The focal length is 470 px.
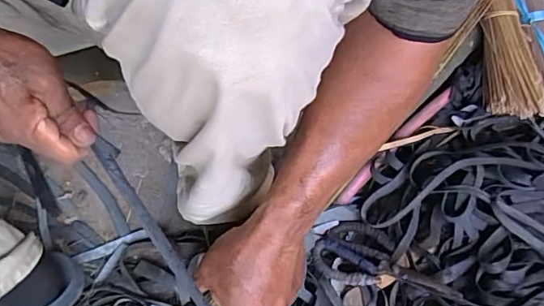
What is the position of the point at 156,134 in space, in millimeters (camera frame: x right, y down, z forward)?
(-159, -27, 658)

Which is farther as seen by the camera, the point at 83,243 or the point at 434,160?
the point at 434,160

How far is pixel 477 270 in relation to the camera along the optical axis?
60.7cm

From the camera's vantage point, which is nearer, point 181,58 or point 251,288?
point 181,58

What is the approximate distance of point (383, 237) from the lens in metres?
0.66

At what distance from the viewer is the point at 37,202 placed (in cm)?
63.3

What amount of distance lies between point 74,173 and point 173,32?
1.634ft

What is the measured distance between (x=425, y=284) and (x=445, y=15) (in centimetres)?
38.7

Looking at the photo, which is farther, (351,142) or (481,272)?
(481,272)

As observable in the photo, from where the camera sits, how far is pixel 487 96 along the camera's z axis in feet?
2.32

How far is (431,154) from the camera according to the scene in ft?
2.34

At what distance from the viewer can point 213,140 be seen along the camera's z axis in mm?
297

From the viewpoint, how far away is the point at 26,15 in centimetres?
45.4

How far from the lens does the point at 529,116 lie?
0.67 m

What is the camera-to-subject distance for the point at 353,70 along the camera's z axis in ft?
1.22

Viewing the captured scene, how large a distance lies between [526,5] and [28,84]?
2.257 feet

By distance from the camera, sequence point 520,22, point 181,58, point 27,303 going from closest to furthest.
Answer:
point 181,58 → point 27,303 → point 520,22

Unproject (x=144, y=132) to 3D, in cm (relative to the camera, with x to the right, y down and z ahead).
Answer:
(-17.7, -2.9, 66.0)

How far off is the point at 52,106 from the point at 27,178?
1.055 feet

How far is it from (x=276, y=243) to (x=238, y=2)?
261 mm

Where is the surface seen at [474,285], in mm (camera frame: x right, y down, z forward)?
(261, 169, 600)

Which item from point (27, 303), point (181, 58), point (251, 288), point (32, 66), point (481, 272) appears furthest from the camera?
point (481, 272)

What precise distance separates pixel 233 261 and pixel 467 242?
374 millimetres
